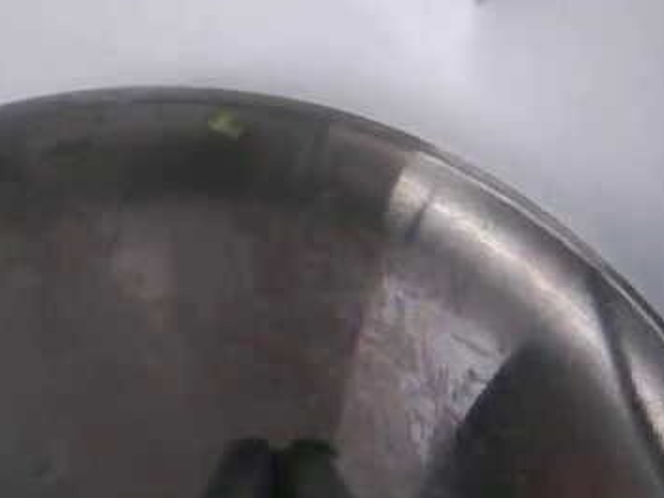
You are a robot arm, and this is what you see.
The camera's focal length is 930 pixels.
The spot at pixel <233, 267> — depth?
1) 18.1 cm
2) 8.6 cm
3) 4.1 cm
1
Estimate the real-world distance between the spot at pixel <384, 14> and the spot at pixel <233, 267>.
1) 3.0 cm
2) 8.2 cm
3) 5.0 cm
2
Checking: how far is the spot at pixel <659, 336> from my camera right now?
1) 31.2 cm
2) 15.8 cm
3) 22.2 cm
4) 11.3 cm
3
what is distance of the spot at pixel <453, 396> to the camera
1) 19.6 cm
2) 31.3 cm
1
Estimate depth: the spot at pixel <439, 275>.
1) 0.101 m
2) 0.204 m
2
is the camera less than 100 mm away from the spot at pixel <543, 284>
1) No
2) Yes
1
